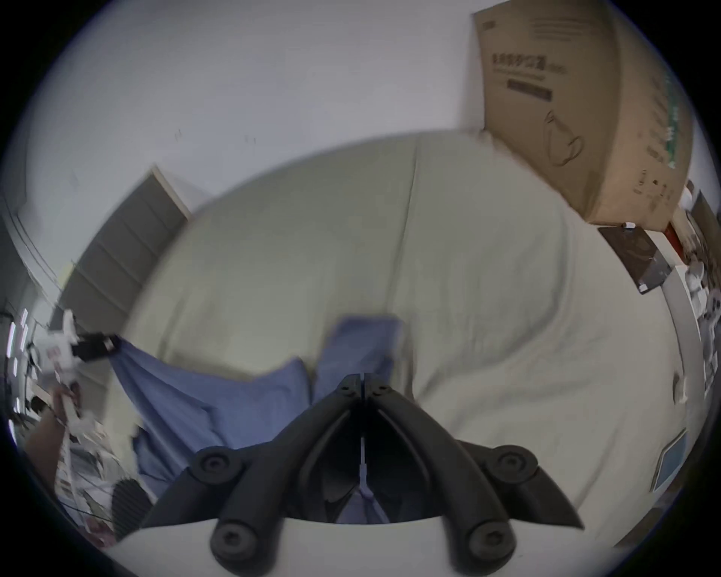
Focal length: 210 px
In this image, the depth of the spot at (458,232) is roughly 30.9 centimetres.
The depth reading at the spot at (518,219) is 29.5 centimetres.
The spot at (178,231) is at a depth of 84.3 centimetres.
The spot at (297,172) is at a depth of 66.5 centimetres.
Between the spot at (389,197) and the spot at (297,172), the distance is 44.2 centimetres.
